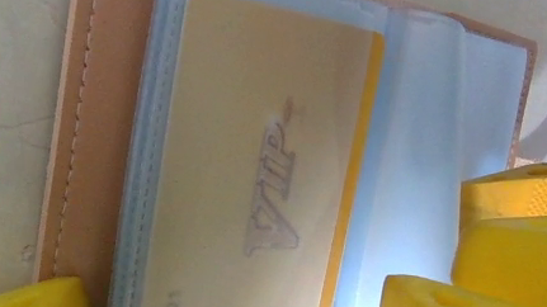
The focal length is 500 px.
To line the gripper up with the glossy gold card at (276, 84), it should move 0.008 m to the right and 0.037 m up.
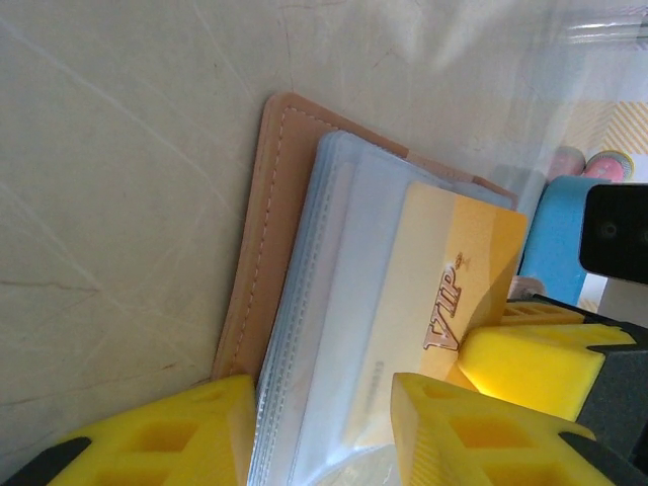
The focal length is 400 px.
To line the gripper up with the salmon-brown card holder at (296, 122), it should move 0.005 m to the left and 0.059 m up.
